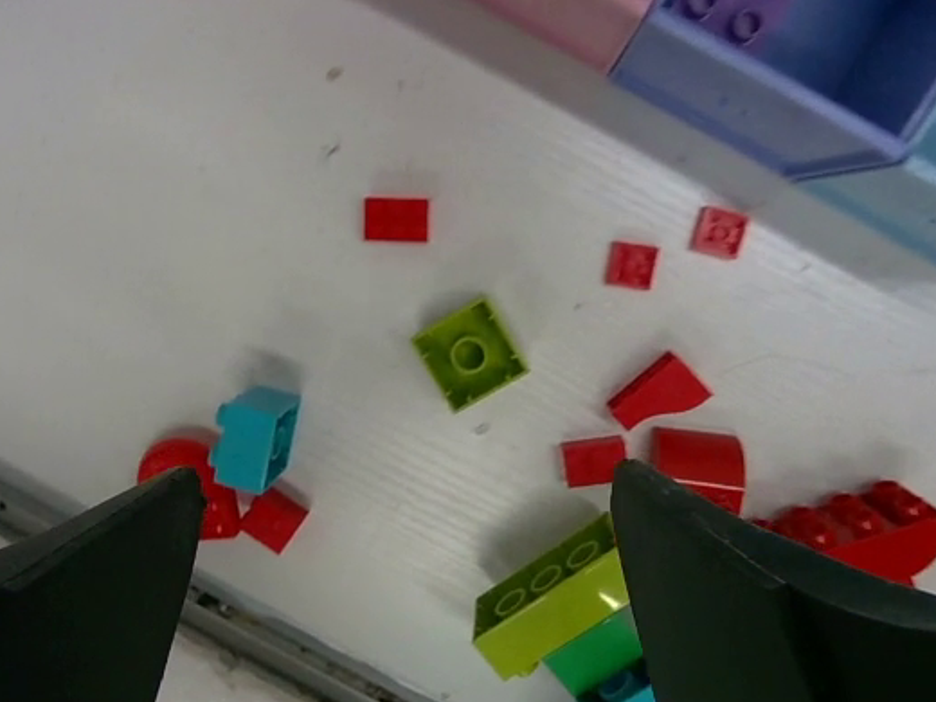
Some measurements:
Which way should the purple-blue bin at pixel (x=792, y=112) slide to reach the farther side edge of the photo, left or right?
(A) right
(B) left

(B) left

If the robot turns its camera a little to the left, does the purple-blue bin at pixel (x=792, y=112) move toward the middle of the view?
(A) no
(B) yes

(A) no

